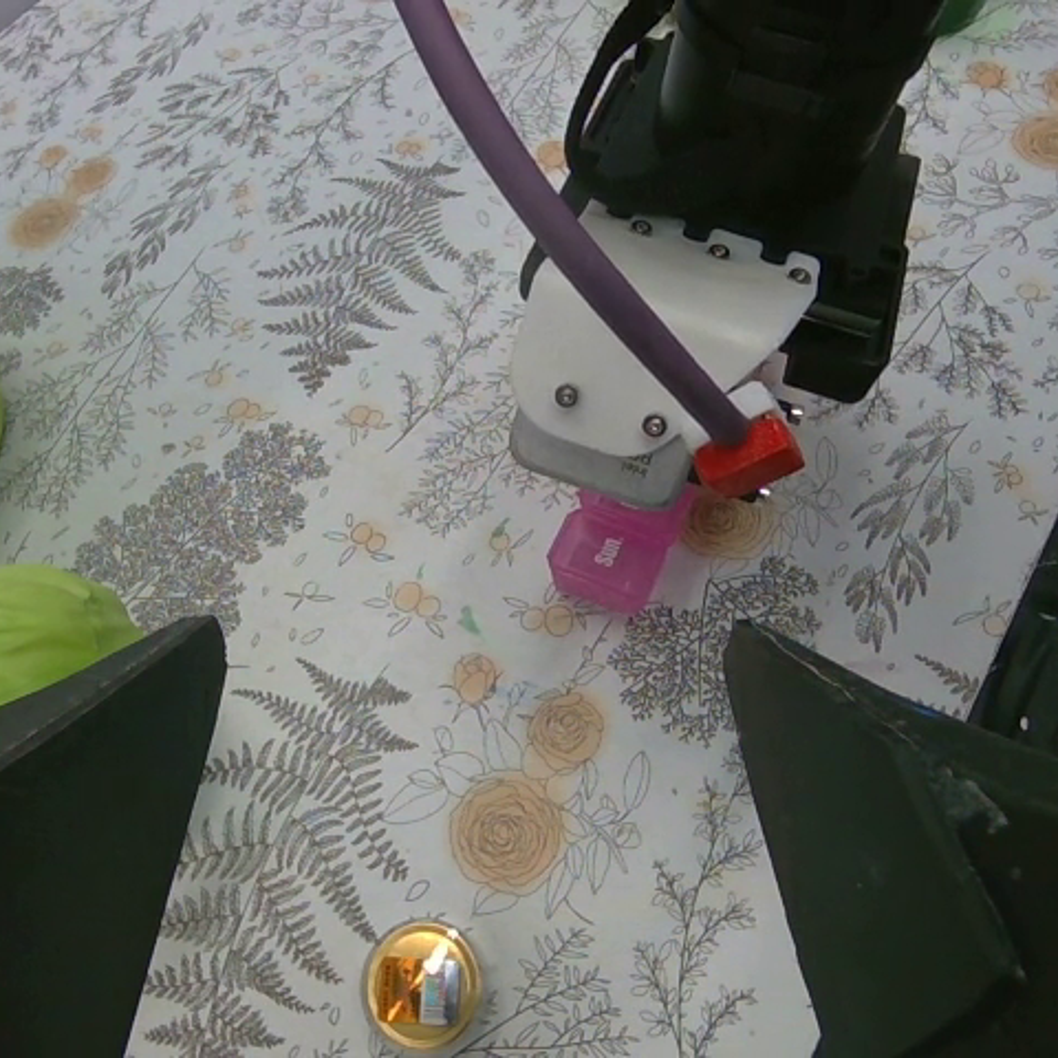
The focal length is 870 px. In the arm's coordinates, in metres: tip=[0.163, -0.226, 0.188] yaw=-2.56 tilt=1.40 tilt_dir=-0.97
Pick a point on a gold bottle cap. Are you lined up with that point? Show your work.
Gold bottle cap: pixel (424, 986)
Going straight down, the gripper lands at: (542, 833)
Gap right in the picture ~ -0.038 m
Gap up in the picture ~ -0.048 m
Picture right, in the arm's axes = (cos(yaw), sin(yaw)) = (cos(-2.56), sin(-2.56)) = (-0.836, -0.549)
Picture up, in the arm's axes = (-sin(yaw), cos(yaw)) = (0.549, -0.836)
Move = gap right * picture right + gap up * picture up = -0.038 * (-0.836, -0.549) + (-0.048) * (0.549, -0.836) = (0.005, 0.061) m
New position = tip + move = (0.163, -0.226) + (0.005, 0.061) = (0.168, -0.165) m
Distance to move = sqrt(0.005**2 + 0.061**2) = 0.061 m
Lined up (within 0.02 m)? 0.061 >= 0.02, so no
